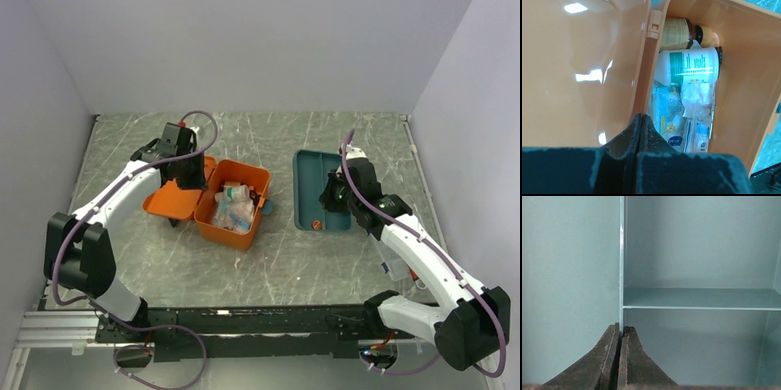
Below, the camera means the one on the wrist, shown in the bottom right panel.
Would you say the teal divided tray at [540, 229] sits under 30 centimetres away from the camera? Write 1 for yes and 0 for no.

1

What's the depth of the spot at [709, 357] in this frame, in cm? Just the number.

16.6

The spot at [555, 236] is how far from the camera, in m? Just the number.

0.144

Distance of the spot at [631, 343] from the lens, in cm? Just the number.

11.4

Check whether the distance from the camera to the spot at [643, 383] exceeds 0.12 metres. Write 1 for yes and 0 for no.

0

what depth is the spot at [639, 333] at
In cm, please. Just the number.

16.2

